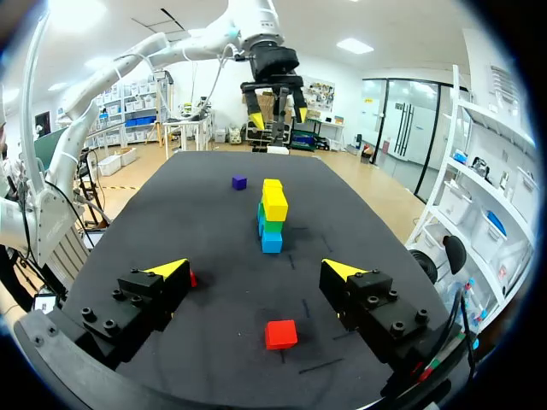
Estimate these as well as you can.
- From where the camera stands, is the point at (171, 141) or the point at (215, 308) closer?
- The point at (215, 308).
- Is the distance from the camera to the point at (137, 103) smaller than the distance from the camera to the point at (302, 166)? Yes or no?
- No.
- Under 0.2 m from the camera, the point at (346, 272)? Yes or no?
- Yes.
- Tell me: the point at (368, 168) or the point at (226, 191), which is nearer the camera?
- The point at (226, 191).
